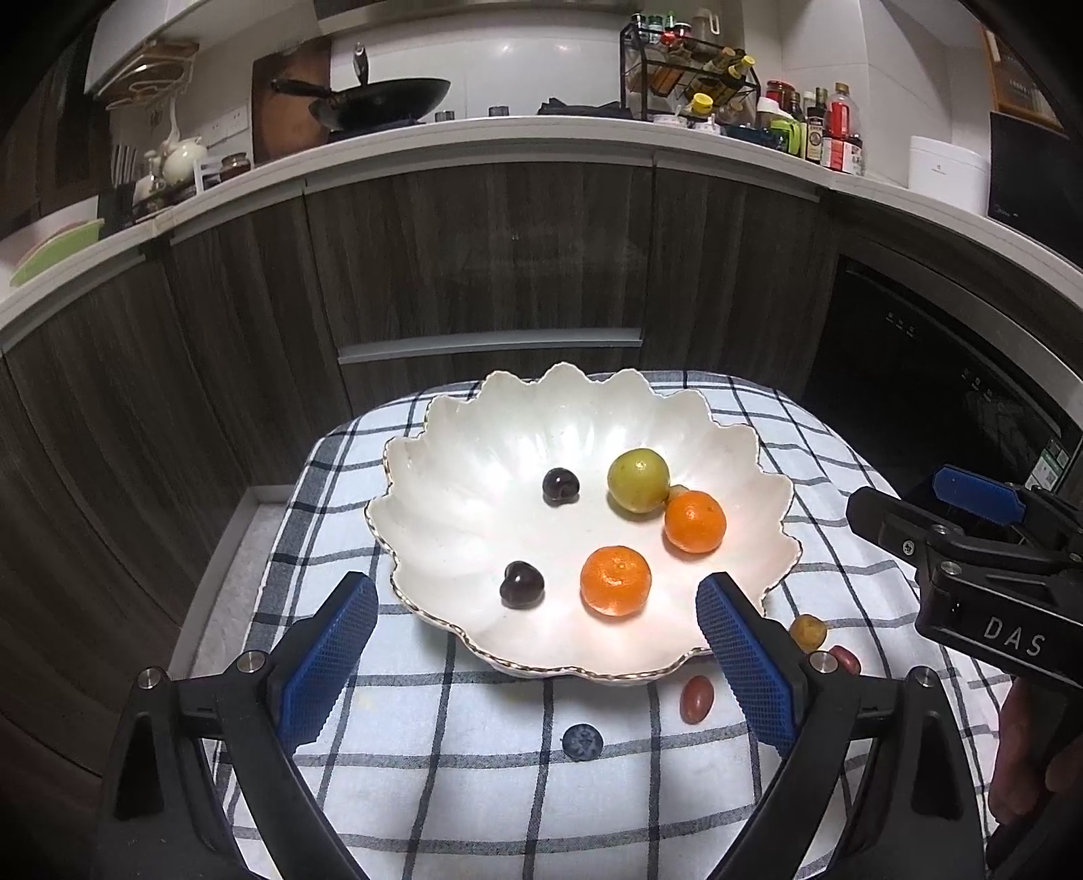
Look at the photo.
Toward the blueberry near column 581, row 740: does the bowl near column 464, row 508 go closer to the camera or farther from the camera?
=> Closer
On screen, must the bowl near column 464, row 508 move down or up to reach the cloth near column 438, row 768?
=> Down
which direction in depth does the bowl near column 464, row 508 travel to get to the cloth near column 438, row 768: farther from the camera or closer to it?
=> Closer
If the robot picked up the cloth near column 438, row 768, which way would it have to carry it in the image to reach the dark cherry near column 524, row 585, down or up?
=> Up
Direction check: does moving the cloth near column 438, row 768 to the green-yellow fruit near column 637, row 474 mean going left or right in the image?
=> Right
